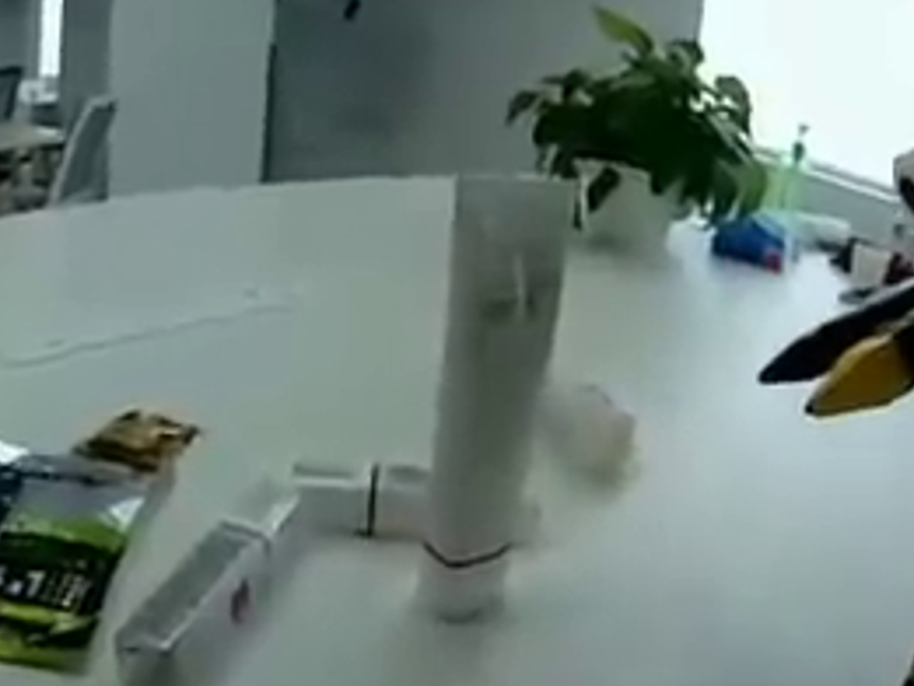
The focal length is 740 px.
The estimated distance from the potted plant at pixel [649, 131] to the tall white tube at pixel [509, 225] is 84.9 cm.
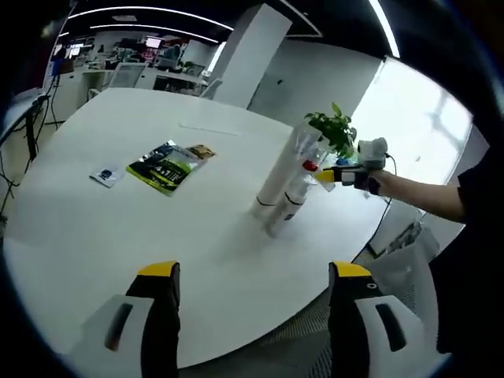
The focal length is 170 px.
The estimated distance from the small bottle at pixel [293, 200] to the potted plant at pixel [335, 127] is 87.5 cm.
